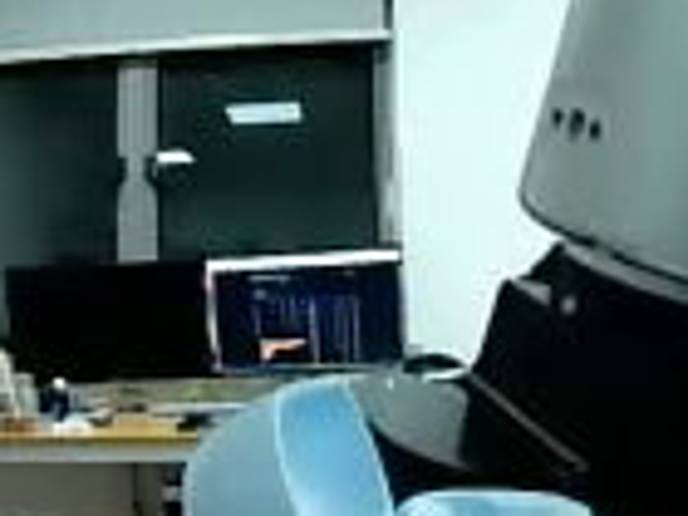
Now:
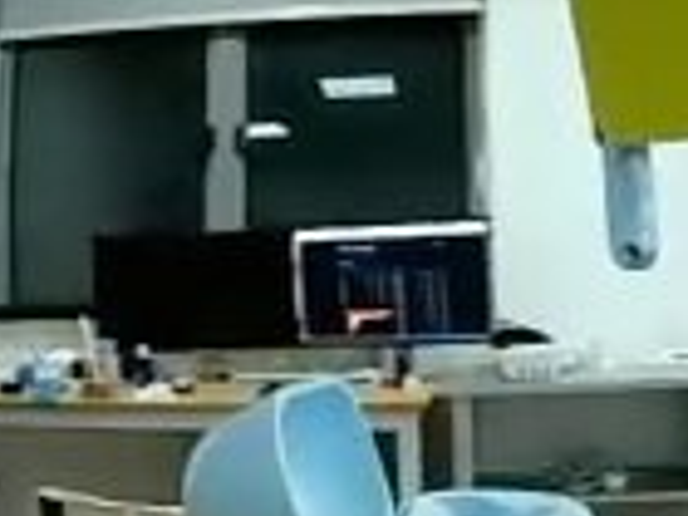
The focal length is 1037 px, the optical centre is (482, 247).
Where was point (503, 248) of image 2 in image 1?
[414, 275]
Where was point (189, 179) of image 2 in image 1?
[101, 209]
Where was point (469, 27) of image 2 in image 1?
[377, 54]
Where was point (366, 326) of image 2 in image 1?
[279, 356]
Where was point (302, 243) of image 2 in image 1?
[215, 272]
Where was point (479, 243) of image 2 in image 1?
[390, 270]
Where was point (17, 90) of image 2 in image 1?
out of view
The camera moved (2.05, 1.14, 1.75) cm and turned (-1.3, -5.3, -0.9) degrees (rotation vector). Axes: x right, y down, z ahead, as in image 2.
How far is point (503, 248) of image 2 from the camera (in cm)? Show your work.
Match in image 1: (414, 275)
Lens distortion: small
Without the rotation = (414, 275) rotated by (1.3, 5.3, 0.9) degrees = (510, 251)
Parallax in x = 510 - 503 = 7 px, too small to triangulate
Depth ~ 300.8 cm
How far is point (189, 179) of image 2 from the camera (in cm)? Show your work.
Match in image 1: (101, 209)
Lens distortion: too large to triangulate
Depth ~ 310.0 cm
